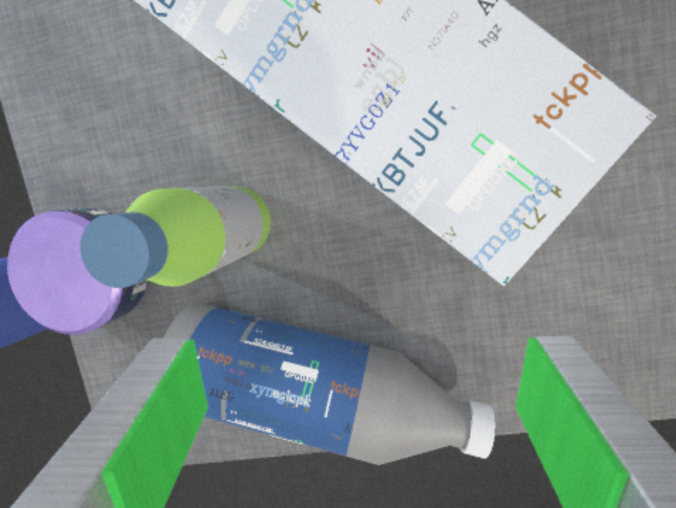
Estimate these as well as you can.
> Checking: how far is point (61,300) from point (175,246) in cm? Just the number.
15
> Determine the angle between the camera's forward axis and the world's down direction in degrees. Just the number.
14
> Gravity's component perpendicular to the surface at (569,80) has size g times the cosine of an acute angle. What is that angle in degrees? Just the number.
0
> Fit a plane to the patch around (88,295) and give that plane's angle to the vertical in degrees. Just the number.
90
